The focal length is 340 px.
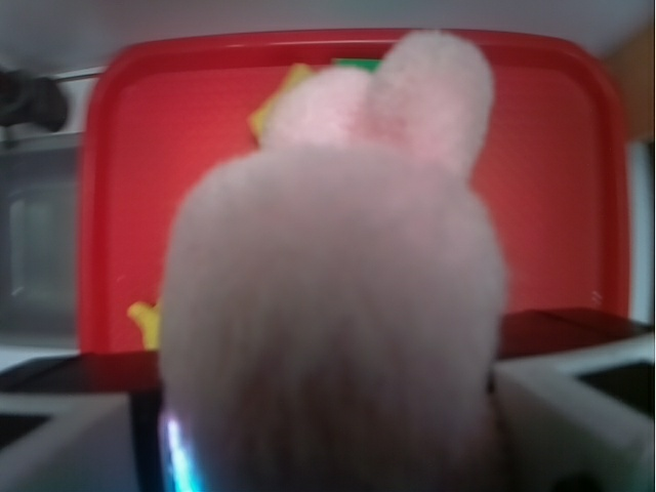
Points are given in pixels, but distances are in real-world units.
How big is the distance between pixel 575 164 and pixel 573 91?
0.06 m

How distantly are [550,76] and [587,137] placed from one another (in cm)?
5.9

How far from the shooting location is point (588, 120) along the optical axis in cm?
25.6

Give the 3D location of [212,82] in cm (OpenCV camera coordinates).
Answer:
(-8.4, -14.3, 28.1)

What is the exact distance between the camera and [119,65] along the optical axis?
274 mm

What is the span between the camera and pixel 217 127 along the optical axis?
11.03 inches

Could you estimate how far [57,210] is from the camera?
1.004 feet

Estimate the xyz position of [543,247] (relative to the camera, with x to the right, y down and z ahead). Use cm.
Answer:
(18.3, -0.3, 25.8)

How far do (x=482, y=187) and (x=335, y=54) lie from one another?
0.16 metres

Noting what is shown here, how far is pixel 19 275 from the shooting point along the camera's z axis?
0.31 m

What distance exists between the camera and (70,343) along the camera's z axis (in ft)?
0.98

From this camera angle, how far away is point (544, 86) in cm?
25.9

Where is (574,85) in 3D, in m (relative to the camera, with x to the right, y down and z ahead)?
(0.217, -0.137, 0.257)

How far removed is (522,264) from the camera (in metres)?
0.26

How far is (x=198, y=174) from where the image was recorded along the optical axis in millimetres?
280

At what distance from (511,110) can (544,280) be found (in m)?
0.14

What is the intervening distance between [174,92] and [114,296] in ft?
0.60
